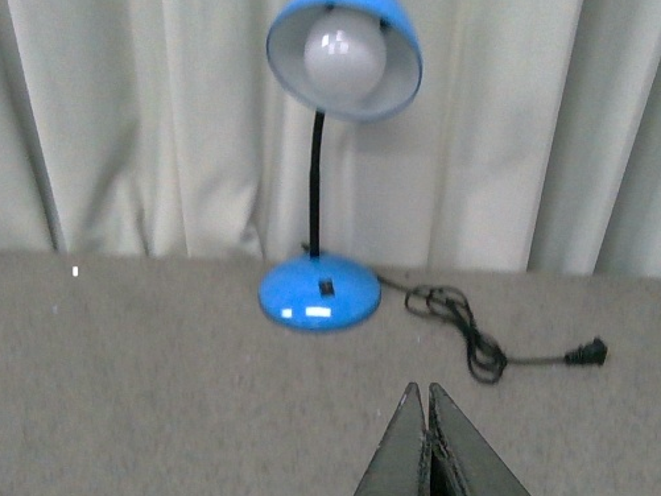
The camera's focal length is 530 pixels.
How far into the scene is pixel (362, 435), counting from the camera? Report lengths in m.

0.433 m

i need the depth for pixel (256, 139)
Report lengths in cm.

61.4 cm

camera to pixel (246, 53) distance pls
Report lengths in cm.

56.4 cm

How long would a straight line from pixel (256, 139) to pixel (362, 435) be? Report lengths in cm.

35.2 cm

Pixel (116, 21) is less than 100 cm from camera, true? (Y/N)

Y

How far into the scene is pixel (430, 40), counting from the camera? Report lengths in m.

0.551 m

